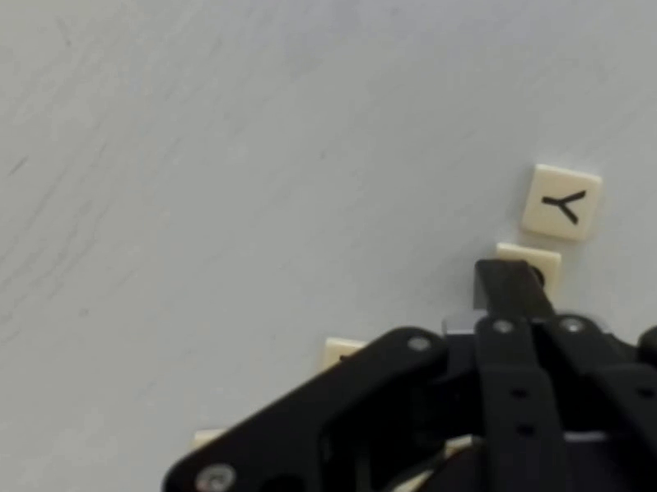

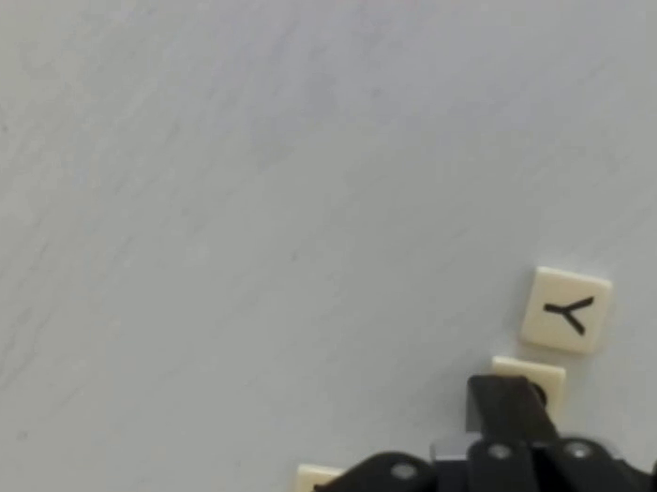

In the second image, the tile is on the right.
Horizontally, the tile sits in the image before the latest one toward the right.
